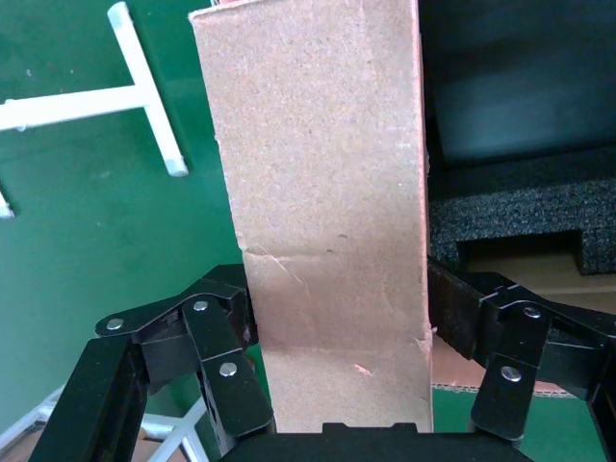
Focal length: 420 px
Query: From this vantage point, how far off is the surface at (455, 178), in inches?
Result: 16.3
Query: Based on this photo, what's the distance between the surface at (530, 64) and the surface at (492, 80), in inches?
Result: 1.4
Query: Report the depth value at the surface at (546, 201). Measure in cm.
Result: 33.5
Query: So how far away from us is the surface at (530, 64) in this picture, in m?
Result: 0.386
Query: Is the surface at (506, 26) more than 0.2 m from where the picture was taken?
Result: yes
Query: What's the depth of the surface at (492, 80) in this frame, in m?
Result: 0.401
